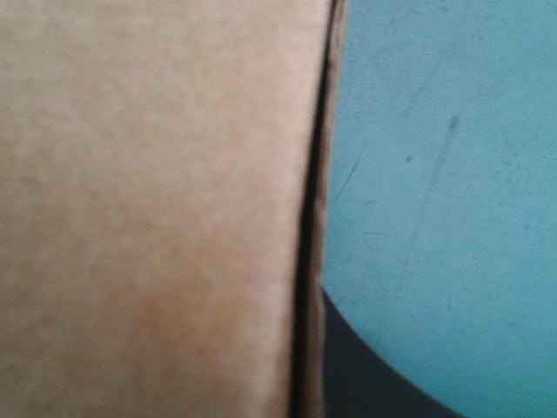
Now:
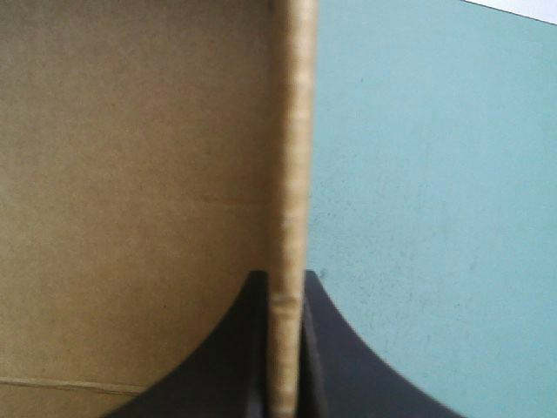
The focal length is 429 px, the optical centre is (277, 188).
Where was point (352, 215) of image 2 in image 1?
[504, 41]
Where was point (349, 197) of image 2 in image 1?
[503, 12]
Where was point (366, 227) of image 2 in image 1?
[524, 60]
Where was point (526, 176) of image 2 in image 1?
out of view
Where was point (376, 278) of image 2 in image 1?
[529, 134]
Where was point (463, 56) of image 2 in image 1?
out of view
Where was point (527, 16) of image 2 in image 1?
out of view
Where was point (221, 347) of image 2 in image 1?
on the gripper
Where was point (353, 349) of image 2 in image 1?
on the gripper
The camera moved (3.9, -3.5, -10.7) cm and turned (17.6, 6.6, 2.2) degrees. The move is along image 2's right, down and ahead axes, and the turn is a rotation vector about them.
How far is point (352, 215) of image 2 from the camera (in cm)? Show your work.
Same point in image 1: (504, 41)
Lens distortion: small
Without the rotation = (504, 41) rotated by (-17.6, -6.6, -2.2) degrees = (431, 175)
Parallax in x = 431 - 352 = 79 px
Pixels from centre = 431 - 277 = 154 px
Depth = (focal length * move right - pixels from centre * move ahead) / parallax = (429 * 3.9 - 154 * (-10.7)) / 79 = (1673.1 - (-1647.8)) / 79 = 3320.9 / 79 = 42.0 cm
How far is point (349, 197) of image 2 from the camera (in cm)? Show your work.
Same point in image 1: (503, 12)
Lens distortion: small
Without the rotation = (503, 12) rotated by (-17.6, -6.6, -2.2) degrees = (426, 151)
Parallax in x = 426 - 349 = 77 px
Pixels from centre = 426 - 277 = 149 px
Depth = (focal length * move right - pixels from centre * move ahead) / parallax = (429 * 3.9 - 149 * (-10.7)) / 77 = (1673.1 - (-1594.3)) / 77 = 3267.4 / 77 = 42.4 cm
